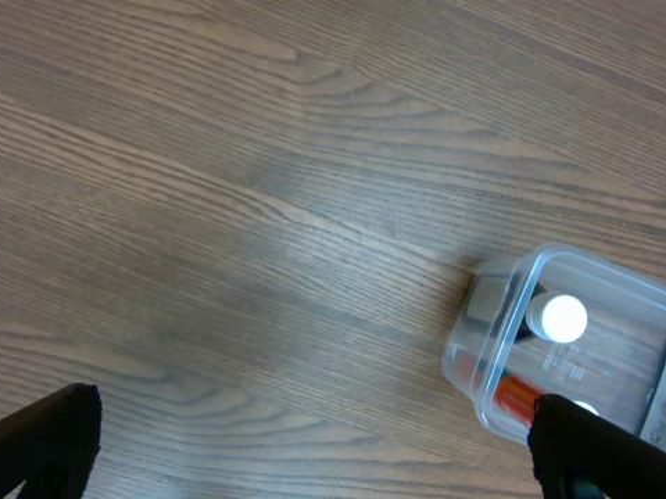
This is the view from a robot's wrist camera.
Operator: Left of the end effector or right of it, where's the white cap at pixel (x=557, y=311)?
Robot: Right, I think.
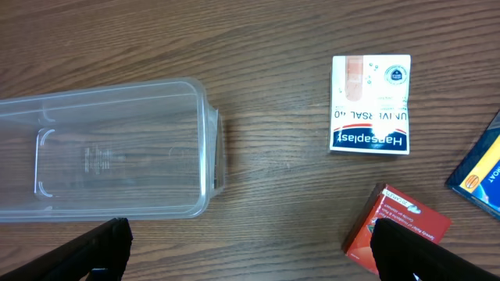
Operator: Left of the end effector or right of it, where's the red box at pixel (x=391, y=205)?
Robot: Right, I think.
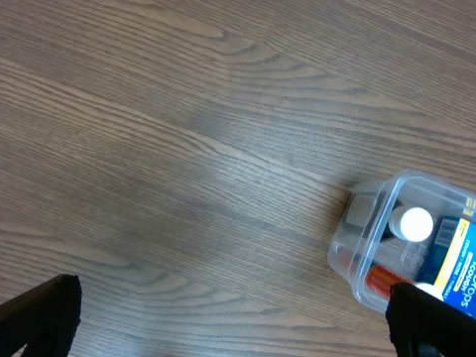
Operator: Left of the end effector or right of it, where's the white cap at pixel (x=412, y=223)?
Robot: Right, I think.
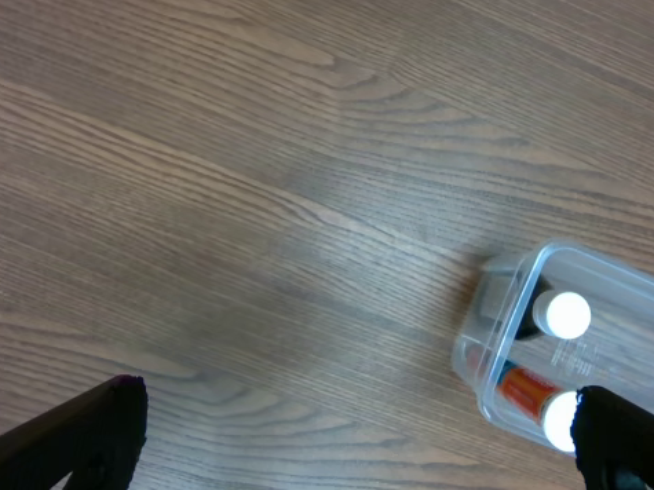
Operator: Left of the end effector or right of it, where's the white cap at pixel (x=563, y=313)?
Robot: Right, I think.
